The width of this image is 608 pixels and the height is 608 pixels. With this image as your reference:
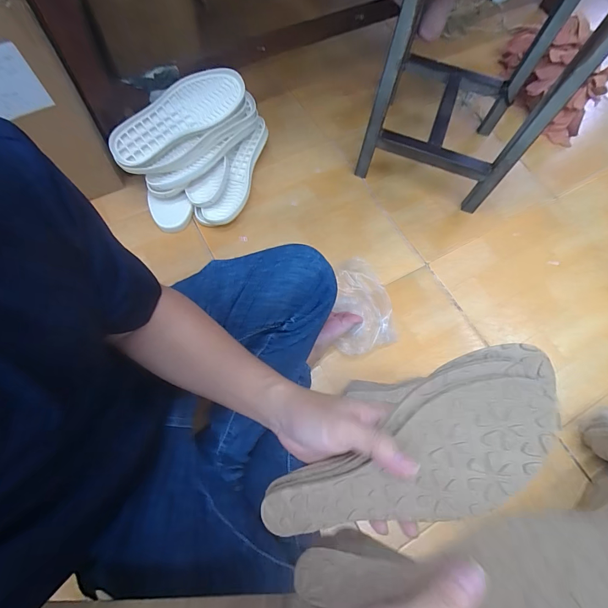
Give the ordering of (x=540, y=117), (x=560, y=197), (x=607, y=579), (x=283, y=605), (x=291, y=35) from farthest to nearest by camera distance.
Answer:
(x=560, y=197)
(x=291, y=35)
(x=540, y=117)
(x=283, y=605)
(x=607, y=579)

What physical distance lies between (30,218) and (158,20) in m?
0.85

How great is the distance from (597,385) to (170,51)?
119.8cm

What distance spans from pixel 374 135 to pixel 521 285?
45.8 centimetres

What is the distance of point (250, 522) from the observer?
44.2 cm

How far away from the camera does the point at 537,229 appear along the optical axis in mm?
822

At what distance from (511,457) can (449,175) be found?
0.75 metres

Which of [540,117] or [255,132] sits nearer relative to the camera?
[540,117]

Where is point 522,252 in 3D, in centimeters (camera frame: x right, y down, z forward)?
(50.0, -11.7, 80.5)

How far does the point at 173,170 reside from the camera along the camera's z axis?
0.73 meters

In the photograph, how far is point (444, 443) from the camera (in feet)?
0.80

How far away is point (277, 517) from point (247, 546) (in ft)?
0.61

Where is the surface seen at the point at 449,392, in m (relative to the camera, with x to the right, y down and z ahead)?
(0.103, 0.063, 0.248)

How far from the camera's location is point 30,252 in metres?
0.20

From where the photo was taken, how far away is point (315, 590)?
0.25m

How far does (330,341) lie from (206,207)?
39.5 centimetres

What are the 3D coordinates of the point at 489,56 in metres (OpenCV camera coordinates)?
(0.556, -0.744, 1.061)

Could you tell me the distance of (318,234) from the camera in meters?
0.79

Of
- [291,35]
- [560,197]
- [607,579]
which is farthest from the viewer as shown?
[560,197]

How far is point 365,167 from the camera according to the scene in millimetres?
819

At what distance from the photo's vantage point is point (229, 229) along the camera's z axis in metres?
0.76

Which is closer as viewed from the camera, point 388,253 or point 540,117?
point 540,117

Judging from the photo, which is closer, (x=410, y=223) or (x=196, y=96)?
(x=196, y=96)
